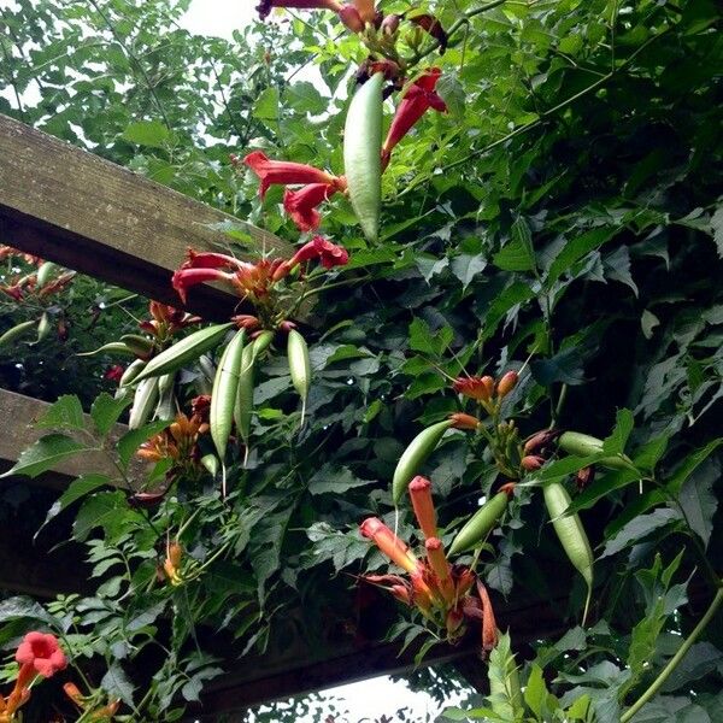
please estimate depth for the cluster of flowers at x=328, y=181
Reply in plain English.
Approximately 4.2 ft.
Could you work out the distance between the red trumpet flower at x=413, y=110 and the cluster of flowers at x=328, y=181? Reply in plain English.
Straight line: 0.5 ft.
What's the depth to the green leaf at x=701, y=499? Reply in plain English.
The green leaf at x=701, y=499 sits about 3.6 ft away.
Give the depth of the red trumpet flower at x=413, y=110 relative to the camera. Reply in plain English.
It's about 3.8 ft away.
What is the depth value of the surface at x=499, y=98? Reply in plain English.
Estimated at 4.3 ft.
